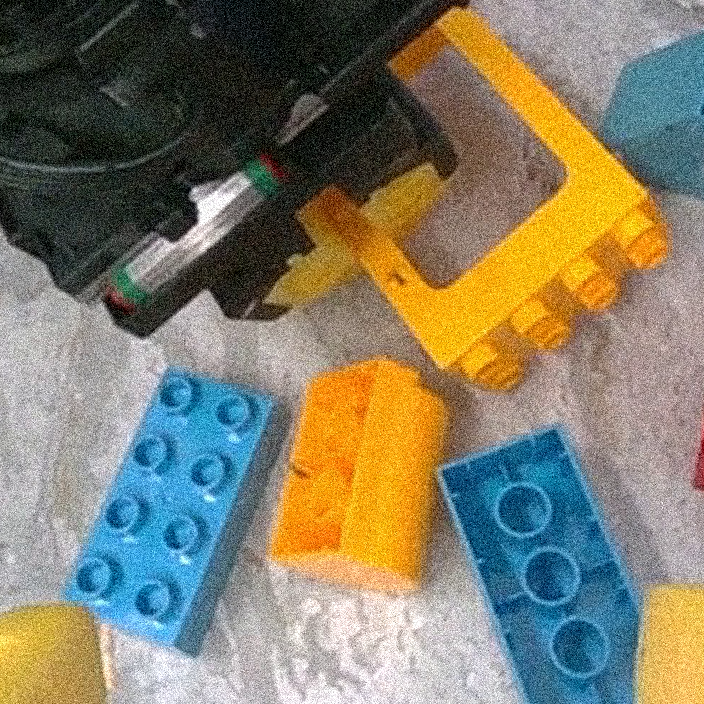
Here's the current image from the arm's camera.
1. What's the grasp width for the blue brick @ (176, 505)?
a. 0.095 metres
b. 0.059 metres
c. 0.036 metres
c.
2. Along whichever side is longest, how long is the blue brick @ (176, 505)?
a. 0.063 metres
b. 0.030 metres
a.
